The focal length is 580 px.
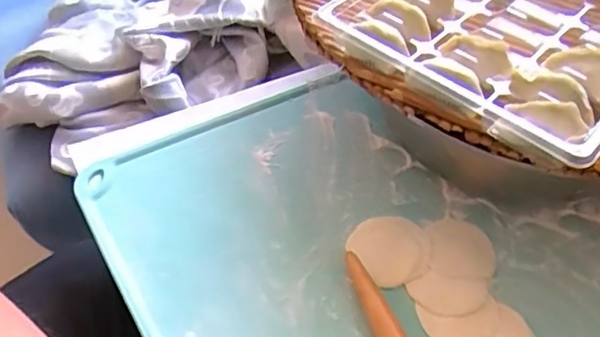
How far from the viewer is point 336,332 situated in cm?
40.8

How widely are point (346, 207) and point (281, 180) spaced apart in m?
0.06

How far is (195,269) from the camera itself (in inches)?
17.38

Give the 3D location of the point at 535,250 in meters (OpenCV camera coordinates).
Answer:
(0.188, 0.066, 0.460)

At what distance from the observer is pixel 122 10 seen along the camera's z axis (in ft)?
2.80

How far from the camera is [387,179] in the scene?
0.50m

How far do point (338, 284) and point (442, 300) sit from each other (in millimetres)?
76

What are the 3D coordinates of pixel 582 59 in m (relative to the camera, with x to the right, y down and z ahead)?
(0.192, -0.074, 0.391)

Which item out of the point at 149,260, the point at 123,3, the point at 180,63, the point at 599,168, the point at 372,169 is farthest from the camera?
the point at 123,3

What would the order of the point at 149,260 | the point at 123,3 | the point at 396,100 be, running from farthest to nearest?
the point at 123,3 > the point at 149,260 > the point at 396,100

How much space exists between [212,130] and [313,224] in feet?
0.45

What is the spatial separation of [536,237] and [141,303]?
316mm

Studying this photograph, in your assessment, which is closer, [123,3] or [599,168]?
[599,168]

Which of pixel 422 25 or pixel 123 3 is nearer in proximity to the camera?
pixel 422 25

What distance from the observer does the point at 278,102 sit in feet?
1.85

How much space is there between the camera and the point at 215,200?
18.95 inches

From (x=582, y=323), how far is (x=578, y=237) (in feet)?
0.25

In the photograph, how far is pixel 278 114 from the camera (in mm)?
552

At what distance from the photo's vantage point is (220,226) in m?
0.47

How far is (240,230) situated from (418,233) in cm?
14.3

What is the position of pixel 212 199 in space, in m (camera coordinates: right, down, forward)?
(-0.073, 0.026, 0.481)

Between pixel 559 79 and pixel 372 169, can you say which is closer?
pixel 559 79

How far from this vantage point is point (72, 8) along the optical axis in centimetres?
79.3
